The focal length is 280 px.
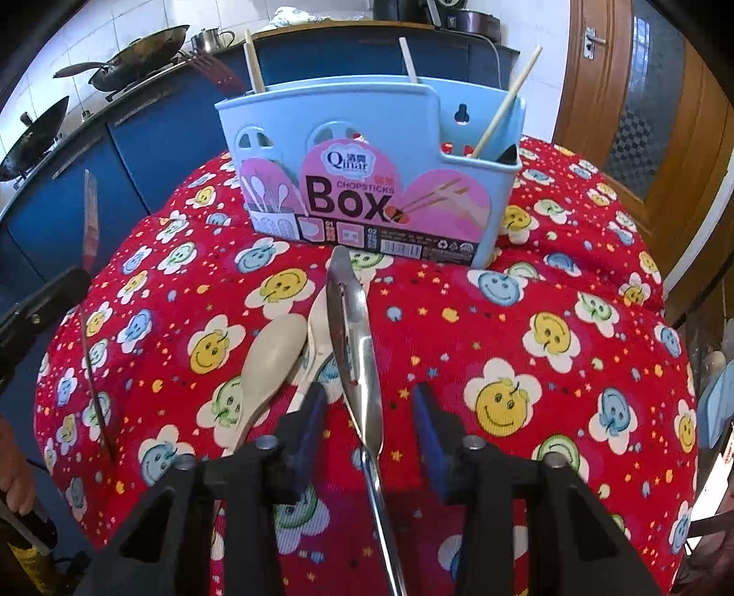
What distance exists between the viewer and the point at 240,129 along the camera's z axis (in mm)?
136

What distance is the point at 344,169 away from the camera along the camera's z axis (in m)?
0.140

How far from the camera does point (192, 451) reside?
0.111m

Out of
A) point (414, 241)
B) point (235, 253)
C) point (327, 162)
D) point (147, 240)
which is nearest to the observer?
point (327, 162)

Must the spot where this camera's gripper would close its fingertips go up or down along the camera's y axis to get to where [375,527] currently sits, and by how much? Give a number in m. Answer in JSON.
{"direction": "down", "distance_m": 0.044}

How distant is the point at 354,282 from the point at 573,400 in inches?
5.31

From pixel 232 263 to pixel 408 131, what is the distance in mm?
147

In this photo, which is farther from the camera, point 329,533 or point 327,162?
point 327,162

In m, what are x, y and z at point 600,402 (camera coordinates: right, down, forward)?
(0.125, 0.045, 0.108)

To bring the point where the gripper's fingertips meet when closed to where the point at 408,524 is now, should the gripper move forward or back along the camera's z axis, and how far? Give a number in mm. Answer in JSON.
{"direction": "back", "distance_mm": 39}

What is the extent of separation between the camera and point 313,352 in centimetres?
13.5

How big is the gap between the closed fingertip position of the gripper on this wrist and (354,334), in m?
0.030

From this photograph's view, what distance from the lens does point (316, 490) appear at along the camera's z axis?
102 millimetres

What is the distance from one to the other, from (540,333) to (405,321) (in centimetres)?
7.8

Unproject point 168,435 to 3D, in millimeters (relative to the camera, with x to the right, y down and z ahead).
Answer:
(-110, 64, 116)

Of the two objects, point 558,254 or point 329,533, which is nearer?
point 329,533

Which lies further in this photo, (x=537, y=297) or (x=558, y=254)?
(x=558, y=254)

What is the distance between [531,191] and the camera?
0.218 metres

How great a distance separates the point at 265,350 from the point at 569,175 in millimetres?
384

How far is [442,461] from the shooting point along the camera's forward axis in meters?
0.072

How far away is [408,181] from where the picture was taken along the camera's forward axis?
13.7 cm

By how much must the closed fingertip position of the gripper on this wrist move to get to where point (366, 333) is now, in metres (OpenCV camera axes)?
(-0.002, -0.029, 0.007)

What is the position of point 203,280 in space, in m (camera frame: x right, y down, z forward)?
(-0.119, -0.027, 0.178)

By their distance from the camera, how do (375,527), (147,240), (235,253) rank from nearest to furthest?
(375,527) < (235,253) < (147,240)

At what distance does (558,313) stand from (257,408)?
0.571 feet

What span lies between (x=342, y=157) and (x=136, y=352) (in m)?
0.188

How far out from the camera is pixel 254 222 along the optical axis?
20.2 centimetres
